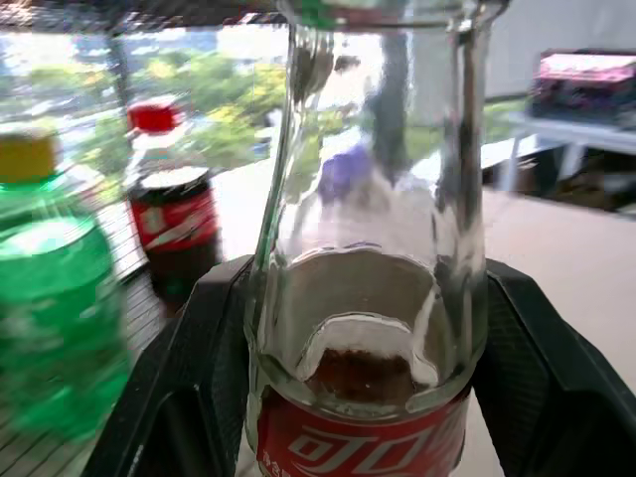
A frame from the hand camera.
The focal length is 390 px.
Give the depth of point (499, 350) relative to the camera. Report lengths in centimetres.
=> 6.9
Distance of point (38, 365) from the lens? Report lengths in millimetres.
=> 175
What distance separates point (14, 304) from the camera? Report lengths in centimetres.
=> 15.9
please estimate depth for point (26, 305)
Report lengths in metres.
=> 0.160
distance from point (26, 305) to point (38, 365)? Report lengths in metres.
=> 0.034
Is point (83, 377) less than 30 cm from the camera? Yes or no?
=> Yes
